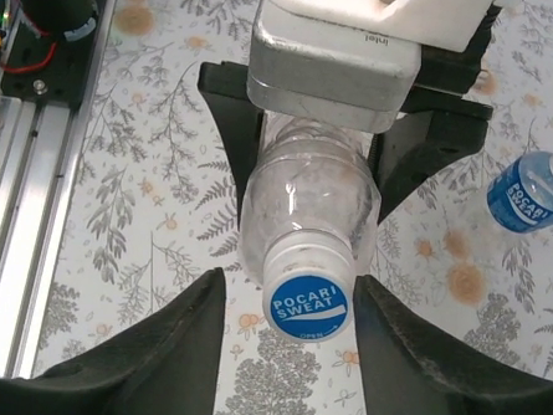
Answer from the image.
If I nudge the blue-labelled bottle seen at (534, 194) away from the cap seen at (308, 303), which way does it travel in the photo, right or left? Right.
Which is nearer to bumping into the bottom border of the picture: the cap seen at (308, 303) or the blue-labelled bottle seen at (534, 194)? The cap.
Asked to hand over the right-hand one of the two as seen in the picture, which would you give, the cap seen at (308, 303) or the blue-labelled bottle seen at (534, 194)? The blue-labelled bottle.
Suppose you list the objects from nearest to farthest relative to the camera. Is the blue-labelled bottle seen at (534, 194) listed earlier than the cap seen at (308, 303)? No.
If the cap seen at (308, 303) were put where the blue-labelled bottle seen at (534, 194) is and the blue-labelled bottle seen at (534, 194) where the cap seen at (308, 303) is, would the blue-labelled bottle seen at (534, 194) be moving toward the camera? Yes.
